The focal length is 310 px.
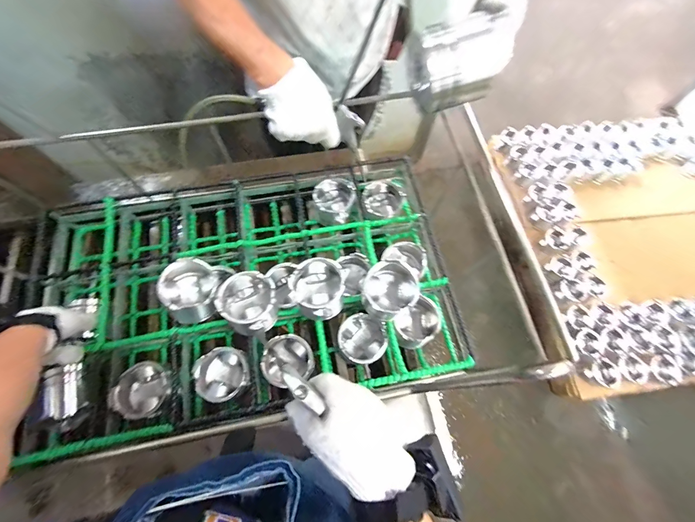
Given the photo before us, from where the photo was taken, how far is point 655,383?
3.536ft

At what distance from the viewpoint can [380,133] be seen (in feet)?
4.448

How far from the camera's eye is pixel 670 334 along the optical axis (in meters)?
1.136

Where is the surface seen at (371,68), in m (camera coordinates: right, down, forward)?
(0.055, -0.441, 0.701)

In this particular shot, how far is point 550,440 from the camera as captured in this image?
4.231 ft

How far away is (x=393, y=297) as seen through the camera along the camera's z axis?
21.59 inches

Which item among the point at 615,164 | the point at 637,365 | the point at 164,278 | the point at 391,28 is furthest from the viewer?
the point at 615,164

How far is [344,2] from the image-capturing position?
54.0 centimetres

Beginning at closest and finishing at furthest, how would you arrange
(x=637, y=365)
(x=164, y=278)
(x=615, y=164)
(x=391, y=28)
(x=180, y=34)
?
1. (x=164, y=278)
2. (x=391, y=28)
3. (x=180, y=34)
4. (x=637, y=365)
5. (x=615, y=164)

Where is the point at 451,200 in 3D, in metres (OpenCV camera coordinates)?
(0.524, -0.302, 1.537)

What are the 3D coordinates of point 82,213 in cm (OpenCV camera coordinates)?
(-60.6, -11.0, 70.1)

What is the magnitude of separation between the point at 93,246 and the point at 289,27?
0.680 m

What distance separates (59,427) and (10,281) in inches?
13.30

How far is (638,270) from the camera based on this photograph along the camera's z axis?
125.0cm

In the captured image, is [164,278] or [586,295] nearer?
[164,278]

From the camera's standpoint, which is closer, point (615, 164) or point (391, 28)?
point (391, 28)

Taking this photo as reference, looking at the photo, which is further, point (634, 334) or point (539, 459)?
point (539, 459)

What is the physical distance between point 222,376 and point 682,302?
165.1 cm

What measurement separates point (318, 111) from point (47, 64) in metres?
0.999

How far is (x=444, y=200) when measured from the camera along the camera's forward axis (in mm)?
1546

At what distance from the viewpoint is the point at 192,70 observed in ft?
3.172

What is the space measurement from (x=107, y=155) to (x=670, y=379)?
222.8 cm

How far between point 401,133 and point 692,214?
1.325 meters
